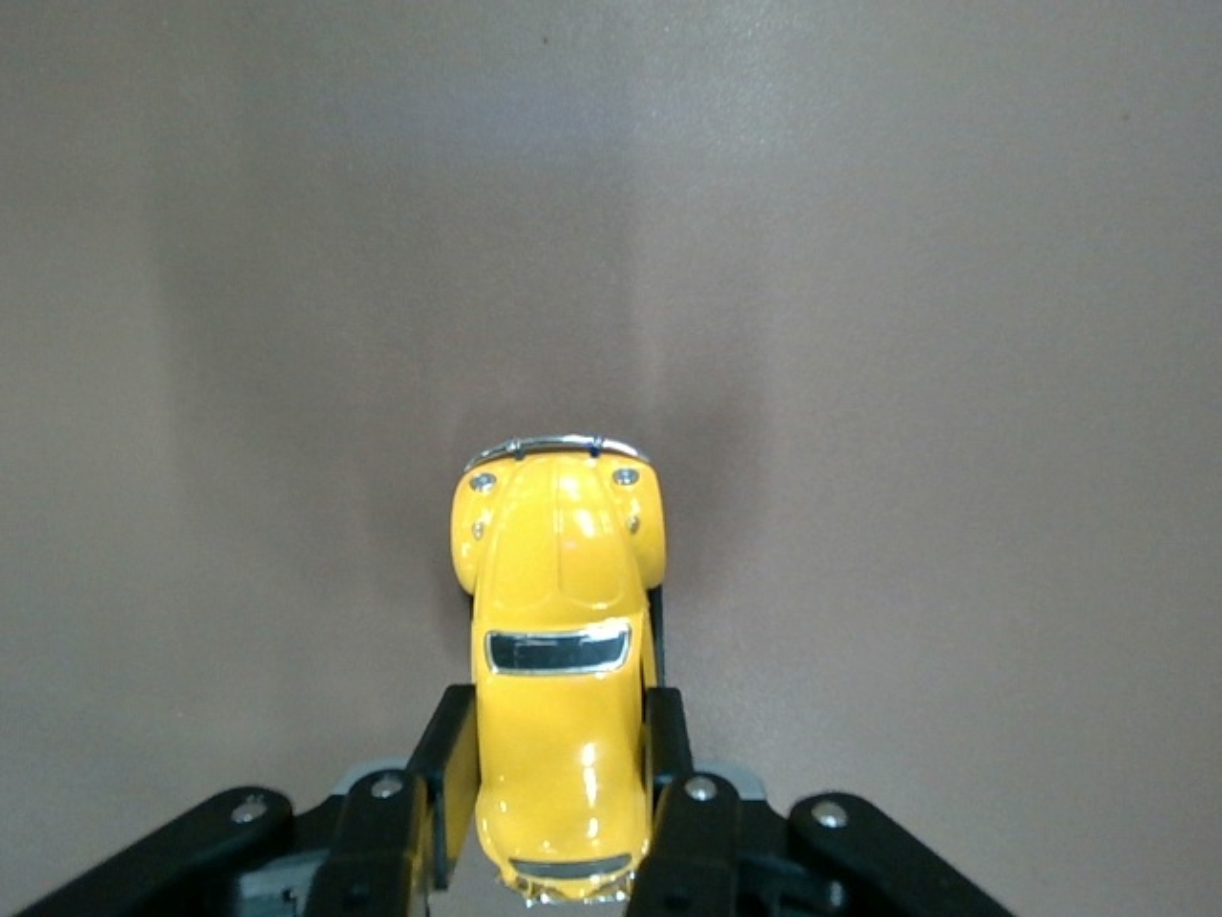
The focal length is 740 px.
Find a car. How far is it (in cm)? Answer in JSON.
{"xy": [560, 669], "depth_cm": 14.7}
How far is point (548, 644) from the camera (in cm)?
14.8
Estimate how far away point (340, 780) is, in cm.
18.1
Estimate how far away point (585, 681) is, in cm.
14.7
